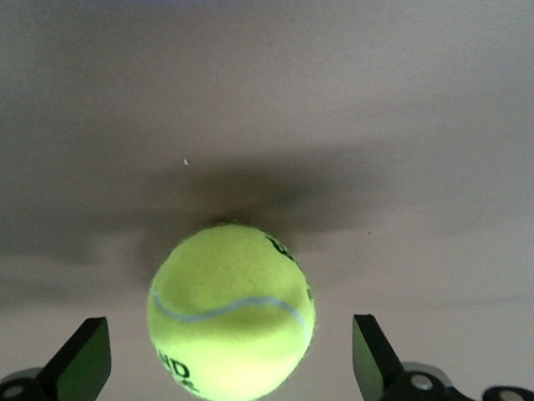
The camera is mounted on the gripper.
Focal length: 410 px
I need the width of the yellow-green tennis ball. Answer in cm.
Approximately 6.1 centimeters

